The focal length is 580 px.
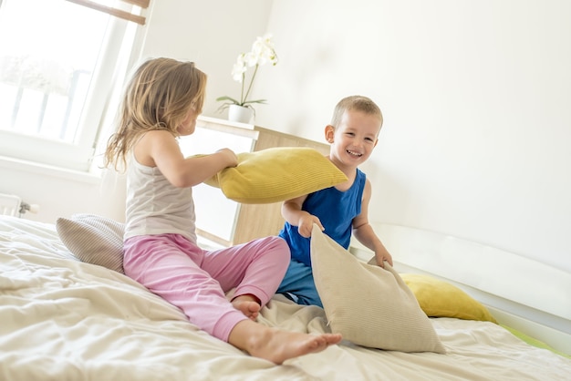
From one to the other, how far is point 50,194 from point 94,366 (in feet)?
7.71

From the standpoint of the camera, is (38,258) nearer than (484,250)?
Yes

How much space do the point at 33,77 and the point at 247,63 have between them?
1155 millimetres

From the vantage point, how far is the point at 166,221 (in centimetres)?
148

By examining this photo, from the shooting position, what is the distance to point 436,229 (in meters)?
2.37

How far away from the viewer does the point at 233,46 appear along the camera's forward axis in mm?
3428

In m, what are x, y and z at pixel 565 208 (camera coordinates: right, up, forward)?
(0.97, -0.06, 2.03)

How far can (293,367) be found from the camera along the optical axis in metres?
0.97

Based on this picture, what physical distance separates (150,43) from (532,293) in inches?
87.4

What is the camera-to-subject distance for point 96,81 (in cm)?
309

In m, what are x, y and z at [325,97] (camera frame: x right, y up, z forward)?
(0.20, 0.48, 3.01)

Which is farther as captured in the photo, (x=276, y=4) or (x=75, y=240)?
(x=276, y=4)

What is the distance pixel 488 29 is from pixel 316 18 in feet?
3.57

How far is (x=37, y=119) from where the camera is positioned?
3027 millimetres

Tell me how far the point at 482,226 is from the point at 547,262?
0.91 ft

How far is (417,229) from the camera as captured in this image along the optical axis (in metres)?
2.42

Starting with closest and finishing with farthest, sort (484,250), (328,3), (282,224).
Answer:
(484,250) < (282,224) < (328,3)

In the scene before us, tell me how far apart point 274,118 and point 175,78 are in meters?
1.79

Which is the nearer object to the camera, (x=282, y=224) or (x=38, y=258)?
(x=38, y=258)

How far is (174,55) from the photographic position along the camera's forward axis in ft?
10.5

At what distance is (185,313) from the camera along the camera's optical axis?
3.87ft

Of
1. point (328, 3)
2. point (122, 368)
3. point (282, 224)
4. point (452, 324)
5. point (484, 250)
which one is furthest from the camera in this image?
point (328, 3)

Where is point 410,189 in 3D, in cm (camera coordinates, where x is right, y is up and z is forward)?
(53, 1, 250)
